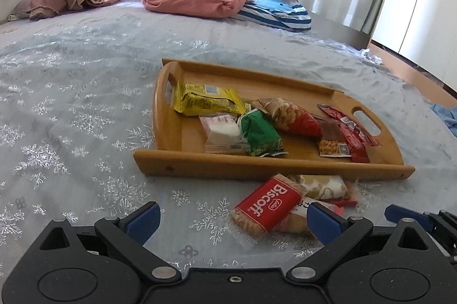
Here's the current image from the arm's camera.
Q: Say which is more distant from the camera: the red Biscoff packet located at [253, 218] or the snowflake bedspread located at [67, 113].
A: snowflake bedspread
Q: Tell me the width of the red Biscoff packet located at [253, 218] in the real world. Answer in m. Round it. Digits only.
A: 0.03
